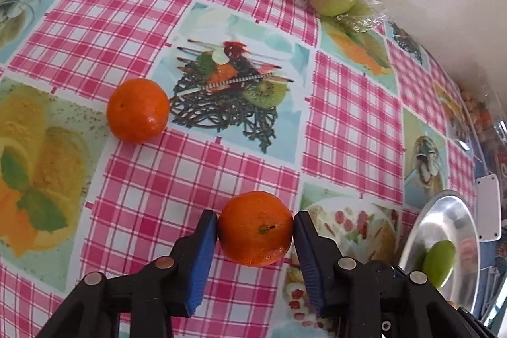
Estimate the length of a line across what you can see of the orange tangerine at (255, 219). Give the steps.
Actual size ≈ 4.0 cm
Edges: (255, 190), (255, 267)
Apparent size = 267 − 190 = 77 px
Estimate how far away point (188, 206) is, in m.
0.139
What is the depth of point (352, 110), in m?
0.211
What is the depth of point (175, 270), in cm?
7.6
